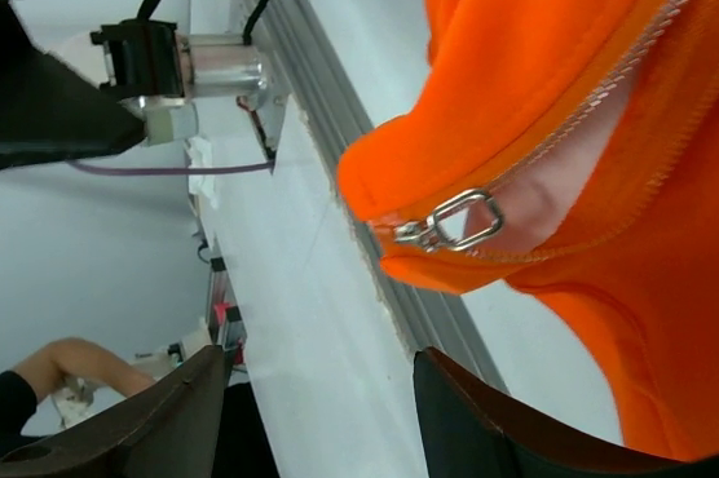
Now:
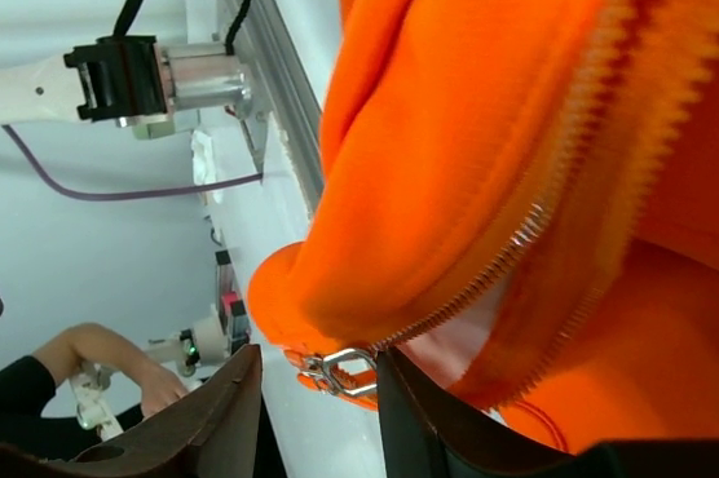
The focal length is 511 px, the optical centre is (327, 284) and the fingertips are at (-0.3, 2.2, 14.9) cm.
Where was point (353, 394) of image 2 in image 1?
[459, 250]
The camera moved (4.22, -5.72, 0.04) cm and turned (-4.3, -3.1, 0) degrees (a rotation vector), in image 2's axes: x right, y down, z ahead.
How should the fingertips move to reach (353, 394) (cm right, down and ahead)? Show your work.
Match in image 1: (459, 250)
Lens distortion: small
Corrected for the turn = (459, 250) rotated by (4.3, 3.1, 0) degrees = (490, 210)
Disparity in y = 210 - 394 = -184 px
Pixels from centre = 210 - 284 = -74 px
Depth = (focal length * move down - pixels from centre * move ahead) / disparity = (511 * (-5.72) - (-74) * 0.04) / (-184) = (-2922.92 - (-2.96)) / (-184) = -2919.96 / (-184) = 15.9 cm
Right of the camera = (x - centre x) * depth / focal length = (353 - 327) * 15.9 / 511 = 0.8 cm
Down from the camera = (y - centre y) * depth / focal length = (394 - 284) * 15.9 / 511 = 3.4 cm
From the fingertips = (right, down, depth) - fingertips = (0.8, 3.4, 15.9) - (-0.3, 2.2, 14.9) = (1.1, 1.2, 1.0) cm
If I closed now, would that point be between the fingertips? maybe
